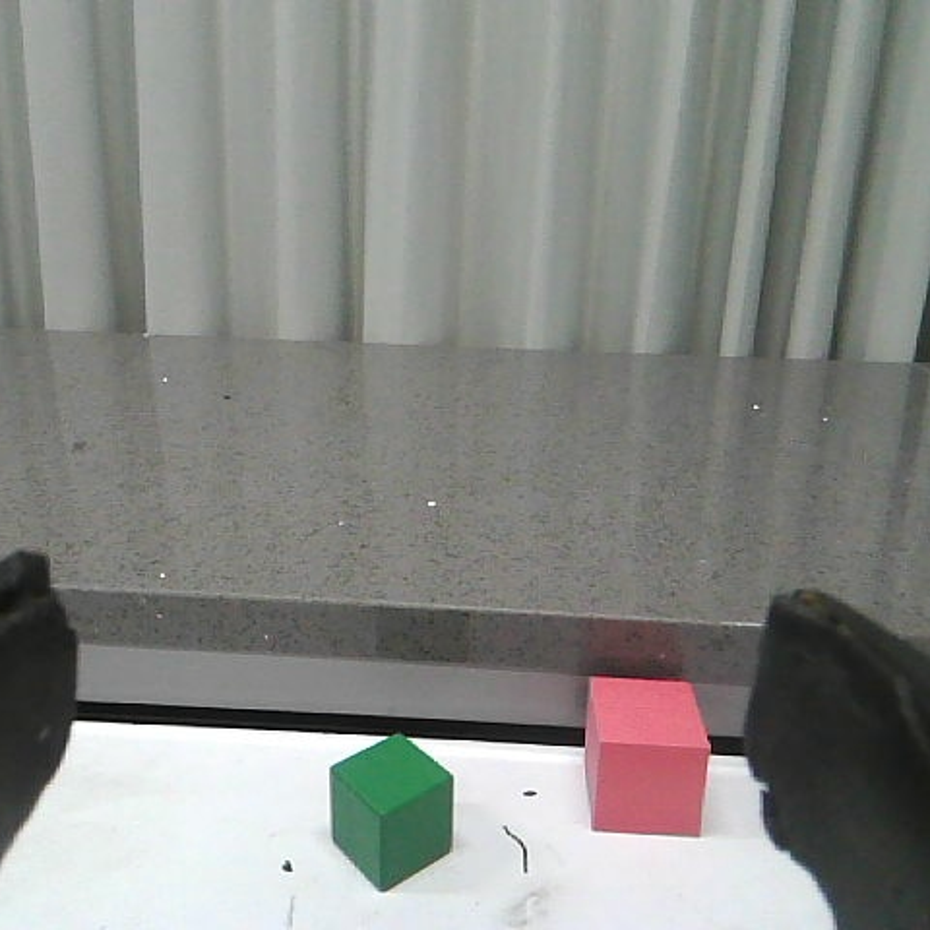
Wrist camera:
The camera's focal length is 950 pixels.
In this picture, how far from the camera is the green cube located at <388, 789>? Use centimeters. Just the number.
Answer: 49.4
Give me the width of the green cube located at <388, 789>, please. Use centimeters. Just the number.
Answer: 7.4
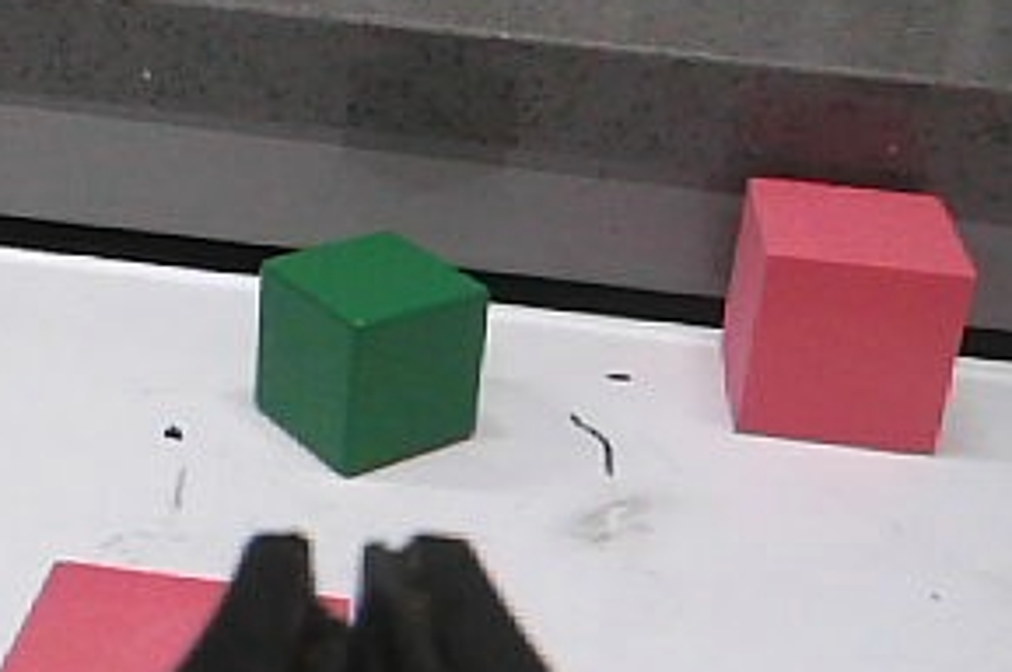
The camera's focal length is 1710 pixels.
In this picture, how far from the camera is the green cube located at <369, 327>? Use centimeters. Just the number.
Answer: 46.4
